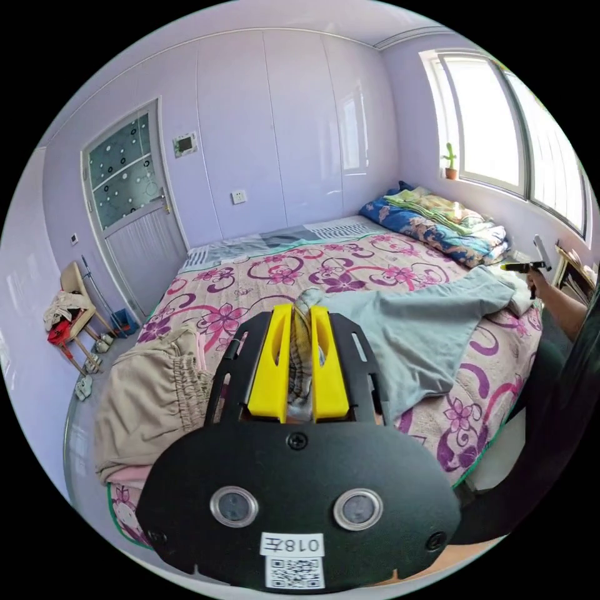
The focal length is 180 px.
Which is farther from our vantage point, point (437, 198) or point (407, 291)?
point (437, 198)

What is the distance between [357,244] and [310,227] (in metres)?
0.496

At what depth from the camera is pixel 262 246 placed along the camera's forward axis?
3.378ft

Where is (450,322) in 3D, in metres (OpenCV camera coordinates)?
(0.423, 0.051, 0.390)

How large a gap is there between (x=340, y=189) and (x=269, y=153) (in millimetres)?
676

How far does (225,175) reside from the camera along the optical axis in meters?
1.009

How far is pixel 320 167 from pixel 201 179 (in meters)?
0.936

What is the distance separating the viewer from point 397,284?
569 millimetres

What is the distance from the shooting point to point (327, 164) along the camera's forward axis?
1169 millimetres

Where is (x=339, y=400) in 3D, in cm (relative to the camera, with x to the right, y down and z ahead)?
(1.5, 3.9, 6.5)

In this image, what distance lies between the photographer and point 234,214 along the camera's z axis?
1.198m

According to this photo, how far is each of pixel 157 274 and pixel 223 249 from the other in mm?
786

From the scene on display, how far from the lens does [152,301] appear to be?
4.367 feet

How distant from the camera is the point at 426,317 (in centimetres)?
41.7

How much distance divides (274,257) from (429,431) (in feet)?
2.845

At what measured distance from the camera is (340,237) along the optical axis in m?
1.042

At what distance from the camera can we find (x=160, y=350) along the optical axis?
32.5cm

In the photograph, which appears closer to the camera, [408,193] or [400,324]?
[400,324]

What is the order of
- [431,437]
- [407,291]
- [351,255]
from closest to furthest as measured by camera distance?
[431,437], [407,291], [351,255]

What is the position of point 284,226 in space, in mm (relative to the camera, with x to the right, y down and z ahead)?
(-151, -655, 1383)

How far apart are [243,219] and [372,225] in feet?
3.295

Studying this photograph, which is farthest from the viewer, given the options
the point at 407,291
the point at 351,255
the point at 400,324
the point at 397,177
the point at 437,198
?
the point at 397,177
